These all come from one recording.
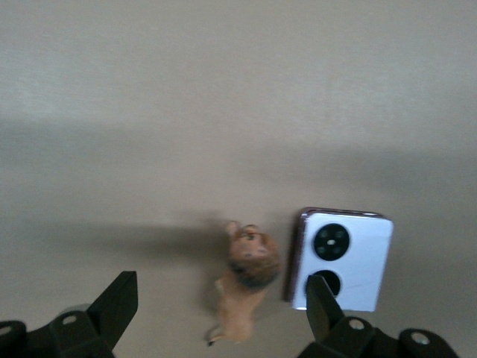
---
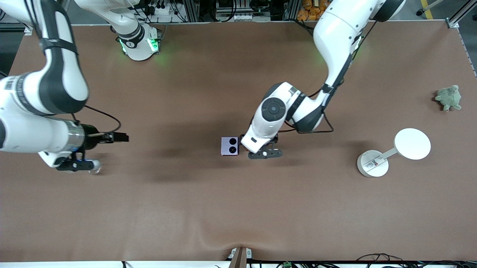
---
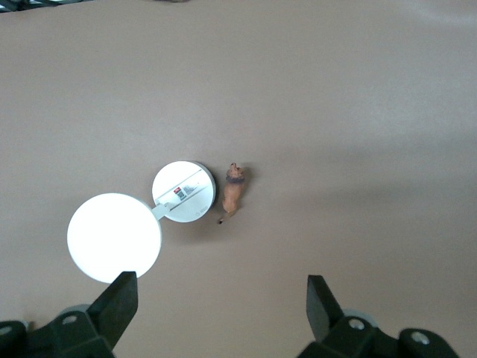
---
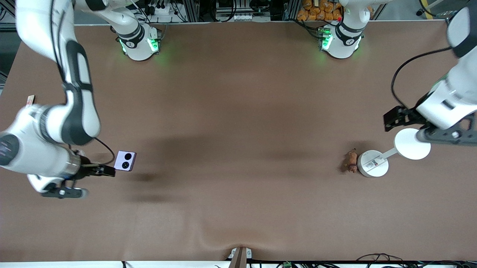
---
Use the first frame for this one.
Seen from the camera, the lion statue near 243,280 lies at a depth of 172 mm.
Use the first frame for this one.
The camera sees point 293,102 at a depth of 219 mm.
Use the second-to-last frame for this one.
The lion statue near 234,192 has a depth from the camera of 522 mm.
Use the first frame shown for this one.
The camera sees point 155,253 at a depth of 232 mm.
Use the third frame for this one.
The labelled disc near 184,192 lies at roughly 558 mm from the camera.
